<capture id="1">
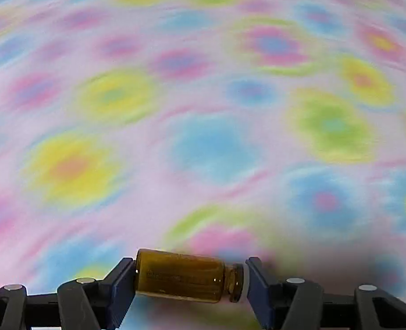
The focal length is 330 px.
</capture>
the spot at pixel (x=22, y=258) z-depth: 174mm
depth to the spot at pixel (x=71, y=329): 69mm
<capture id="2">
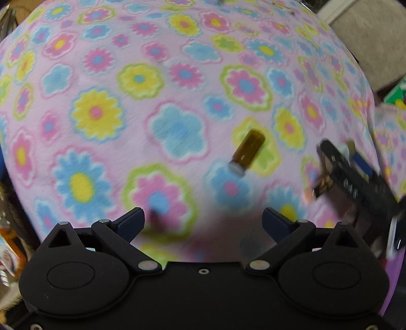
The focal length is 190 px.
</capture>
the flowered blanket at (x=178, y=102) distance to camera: 202mm
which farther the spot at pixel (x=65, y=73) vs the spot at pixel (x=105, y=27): The spot at pixel (x=105, y=27)
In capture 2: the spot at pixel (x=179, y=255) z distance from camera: 169mm
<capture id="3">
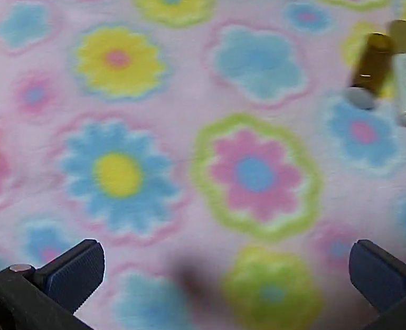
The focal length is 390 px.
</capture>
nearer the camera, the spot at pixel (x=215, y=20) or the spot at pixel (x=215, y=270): The spot at pixel (x=215, y=270)
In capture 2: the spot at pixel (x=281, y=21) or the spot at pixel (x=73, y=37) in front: The spot at pixel (x=73, y=37)
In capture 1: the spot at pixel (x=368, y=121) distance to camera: 237mm
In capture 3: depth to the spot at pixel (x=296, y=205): 220mm
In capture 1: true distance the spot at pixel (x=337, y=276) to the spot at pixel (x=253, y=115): 122mm
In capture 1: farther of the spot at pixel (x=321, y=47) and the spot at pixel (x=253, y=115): The spot at pixel (x=321, y=47)
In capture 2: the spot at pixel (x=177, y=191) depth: 181mm
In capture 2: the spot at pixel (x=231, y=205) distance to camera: 194mm
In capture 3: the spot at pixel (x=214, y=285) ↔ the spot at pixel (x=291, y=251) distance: 47mm
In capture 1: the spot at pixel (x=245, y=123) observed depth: 227mm
